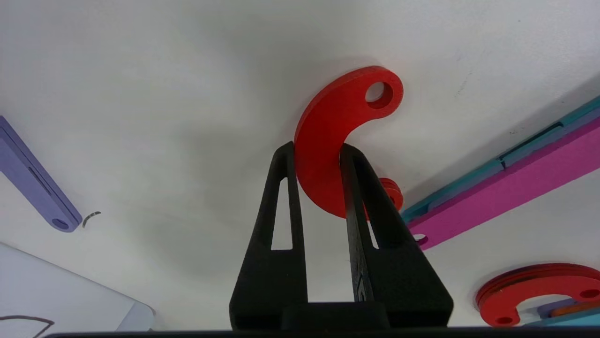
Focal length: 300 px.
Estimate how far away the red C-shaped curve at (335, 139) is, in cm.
12.7
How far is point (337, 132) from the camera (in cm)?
12.2
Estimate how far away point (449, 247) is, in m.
0.176
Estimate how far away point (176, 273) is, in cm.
23.5
